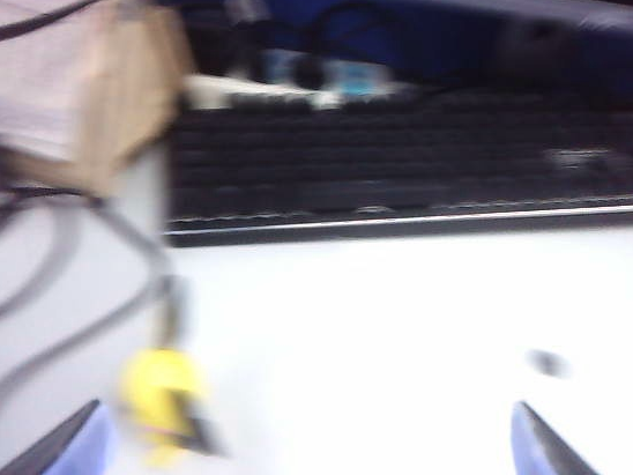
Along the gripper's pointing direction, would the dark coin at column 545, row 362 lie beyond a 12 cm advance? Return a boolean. true
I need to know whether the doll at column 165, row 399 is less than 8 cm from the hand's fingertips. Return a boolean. false
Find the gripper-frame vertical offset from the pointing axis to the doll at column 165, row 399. down: 8.4 cm
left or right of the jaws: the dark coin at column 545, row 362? right
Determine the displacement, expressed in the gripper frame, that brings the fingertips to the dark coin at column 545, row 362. right: 11.3 cm; down: 14.5 cm; forward: 15.1 cm
